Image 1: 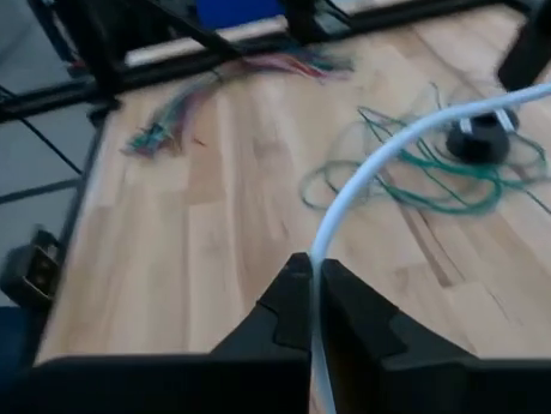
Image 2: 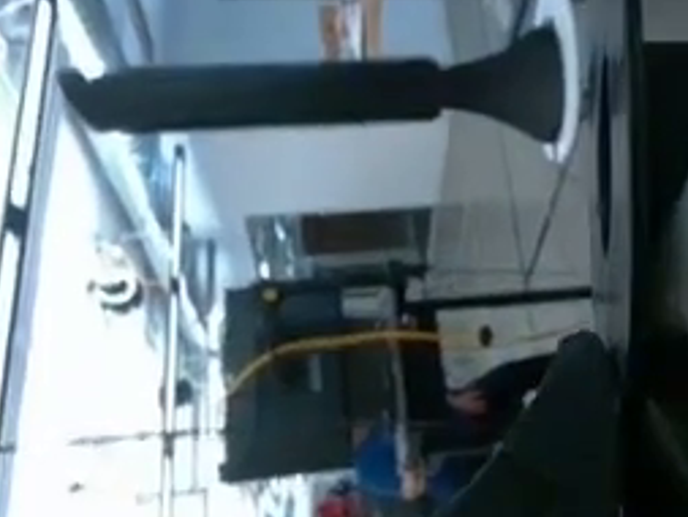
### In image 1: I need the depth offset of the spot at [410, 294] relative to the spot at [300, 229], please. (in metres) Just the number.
-0.07

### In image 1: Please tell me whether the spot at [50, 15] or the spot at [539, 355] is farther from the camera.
spot at [50, 15]

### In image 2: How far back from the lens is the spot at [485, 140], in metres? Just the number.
5.32

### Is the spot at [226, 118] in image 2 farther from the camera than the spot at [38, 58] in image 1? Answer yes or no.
No

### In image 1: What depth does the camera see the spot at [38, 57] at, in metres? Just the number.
3.01

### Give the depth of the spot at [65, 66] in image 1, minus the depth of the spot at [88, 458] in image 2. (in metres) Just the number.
-2.04

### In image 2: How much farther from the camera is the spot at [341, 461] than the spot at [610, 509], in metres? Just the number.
2.64

